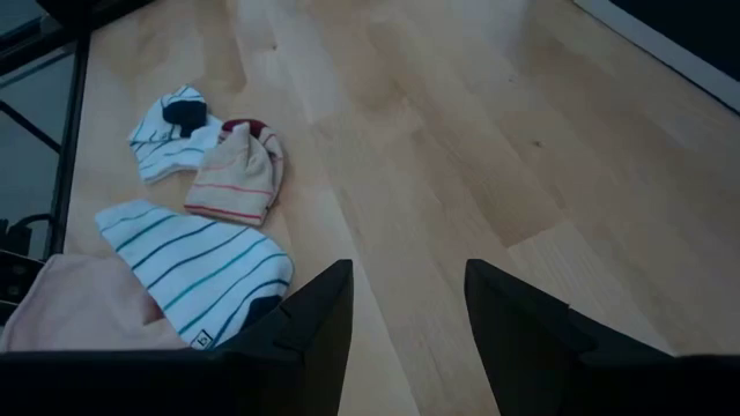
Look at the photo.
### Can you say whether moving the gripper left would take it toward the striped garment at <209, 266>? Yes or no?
Yes

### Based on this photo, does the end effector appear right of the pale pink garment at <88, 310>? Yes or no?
Yes

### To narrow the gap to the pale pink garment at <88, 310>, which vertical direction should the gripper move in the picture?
Down

